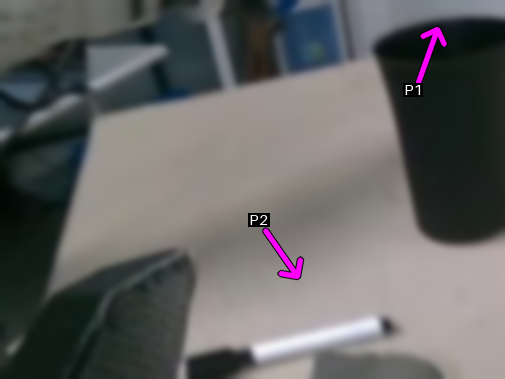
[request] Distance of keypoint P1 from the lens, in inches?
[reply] It's 16.5in away.
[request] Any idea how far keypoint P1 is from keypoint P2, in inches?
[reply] Just about 6.6in.
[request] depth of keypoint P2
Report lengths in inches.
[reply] I'd say 16.7in.
